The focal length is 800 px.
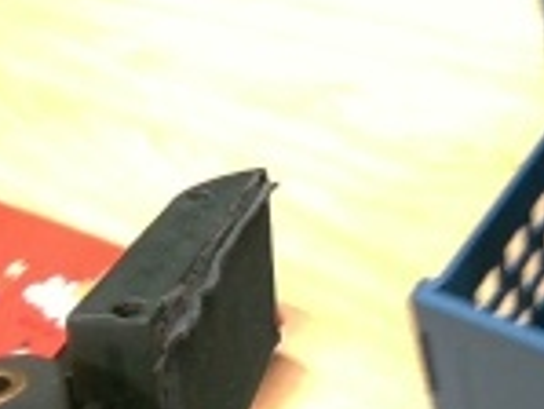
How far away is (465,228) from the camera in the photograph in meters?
0.318

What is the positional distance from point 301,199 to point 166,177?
0.072 m

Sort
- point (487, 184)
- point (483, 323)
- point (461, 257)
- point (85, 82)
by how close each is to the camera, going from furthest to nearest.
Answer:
point (85, 82) > point (487, 184) > point (461, 257) > point (483, 323)

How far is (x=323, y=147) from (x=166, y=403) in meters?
0.312

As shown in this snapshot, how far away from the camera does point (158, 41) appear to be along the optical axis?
0.490m

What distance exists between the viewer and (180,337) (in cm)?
7.4

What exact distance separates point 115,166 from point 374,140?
0.127m

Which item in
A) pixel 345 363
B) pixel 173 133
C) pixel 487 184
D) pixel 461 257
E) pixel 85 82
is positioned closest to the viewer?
pixel 461 257

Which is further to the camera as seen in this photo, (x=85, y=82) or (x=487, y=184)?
(x=85, y=82)

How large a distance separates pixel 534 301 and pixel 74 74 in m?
0.328

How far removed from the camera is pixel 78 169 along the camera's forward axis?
1.351 feet

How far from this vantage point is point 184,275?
0.078 metres

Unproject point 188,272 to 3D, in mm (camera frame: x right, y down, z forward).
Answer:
(-7, 6, 79)

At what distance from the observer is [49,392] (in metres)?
0.068

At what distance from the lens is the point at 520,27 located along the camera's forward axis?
16.36 inches

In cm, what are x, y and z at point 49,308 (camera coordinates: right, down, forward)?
(-7.6, 3.7, 30.7)

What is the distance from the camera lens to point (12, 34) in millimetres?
538

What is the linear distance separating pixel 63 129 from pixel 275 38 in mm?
124

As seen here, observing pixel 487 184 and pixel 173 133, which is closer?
pixel 487 184

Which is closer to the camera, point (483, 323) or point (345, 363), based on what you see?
point (483, 323)

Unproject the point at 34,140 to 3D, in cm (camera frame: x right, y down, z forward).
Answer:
(-11.8, -3.4, 44.1)

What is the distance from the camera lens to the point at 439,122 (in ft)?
1.222

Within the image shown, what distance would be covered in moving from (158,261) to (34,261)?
10.31 inches
